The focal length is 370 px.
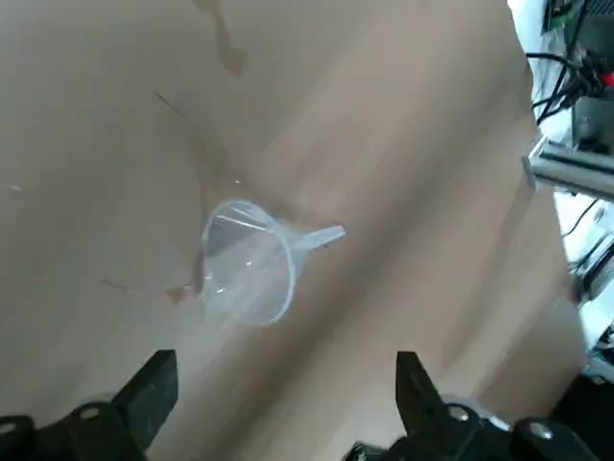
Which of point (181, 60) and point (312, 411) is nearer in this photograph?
point (181, 60)

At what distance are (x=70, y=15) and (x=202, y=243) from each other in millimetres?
155

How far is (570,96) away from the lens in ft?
1.568

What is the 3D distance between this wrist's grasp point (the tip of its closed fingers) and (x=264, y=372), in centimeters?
24.0

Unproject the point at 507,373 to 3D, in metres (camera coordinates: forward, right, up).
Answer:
(0.838, 0.450, -0.312)

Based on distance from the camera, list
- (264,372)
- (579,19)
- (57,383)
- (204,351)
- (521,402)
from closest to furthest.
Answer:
(57,383) < (204,351) < (264,372) < (579,19) < (521,402)

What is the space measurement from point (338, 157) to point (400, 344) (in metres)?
0.304

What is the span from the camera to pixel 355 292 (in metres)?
0.407

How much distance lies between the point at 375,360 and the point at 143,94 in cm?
41.2

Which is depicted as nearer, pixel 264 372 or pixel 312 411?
pixel 264 372

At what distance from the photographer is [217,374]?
0.341 m

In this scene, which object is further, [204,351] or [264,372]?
[264,372]

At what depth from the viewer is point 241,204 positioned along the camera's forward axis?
0.936 ft

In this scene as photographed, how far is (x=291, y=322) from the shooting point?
37.0 cm

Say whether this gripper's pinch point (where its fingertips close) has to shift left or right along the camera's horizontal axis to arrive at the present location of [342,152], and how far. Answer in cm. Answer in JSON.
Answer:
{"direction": "right", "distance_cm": 3.8}

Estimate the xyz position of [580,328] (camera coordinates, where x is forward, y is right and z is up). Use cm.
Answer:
(106.5, 78.6, -26.9)

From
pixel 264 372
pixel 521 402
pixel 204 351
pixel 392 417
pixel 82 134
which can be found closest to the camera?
pixel 82 134

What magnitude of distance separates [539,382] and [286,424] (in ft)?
3.052

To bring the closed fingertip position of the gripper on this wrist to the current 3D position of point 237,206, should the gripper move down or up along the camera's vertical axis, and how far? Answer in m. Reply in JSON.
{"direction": "up", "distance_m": 0.073}

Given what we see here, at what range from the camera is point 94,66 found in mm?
200

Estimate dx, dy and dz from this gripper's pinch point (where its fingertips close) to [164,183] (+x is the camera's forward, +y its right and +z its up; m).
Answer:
(0.091, -0.087, 0.085)

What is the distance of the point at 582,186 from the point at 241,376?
18.45 inches

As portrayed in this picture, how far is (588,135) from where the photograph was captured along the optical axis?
546mm

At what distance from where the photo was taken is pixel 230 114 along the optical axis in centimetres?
25.3

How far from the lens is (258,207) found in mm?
295

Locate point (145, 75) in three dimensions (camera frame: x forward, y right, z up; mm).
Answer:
(215, -95, 93)

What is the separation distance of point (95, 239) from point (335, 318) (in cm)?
25.3
